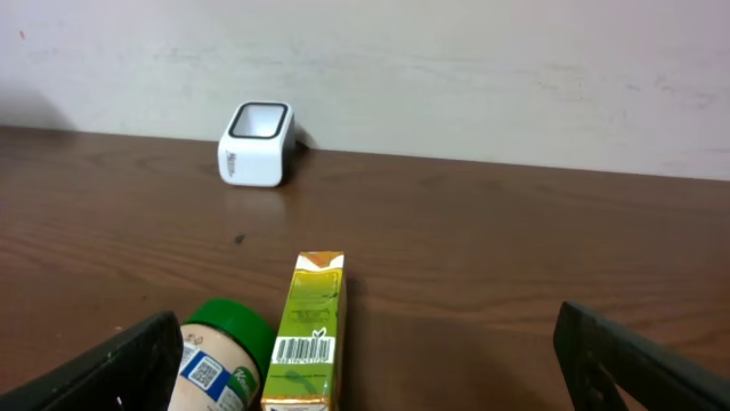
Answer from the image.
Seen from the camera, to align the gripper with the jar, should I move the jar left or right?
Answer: right
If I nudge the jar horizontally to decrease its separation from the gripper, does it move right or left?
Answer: right
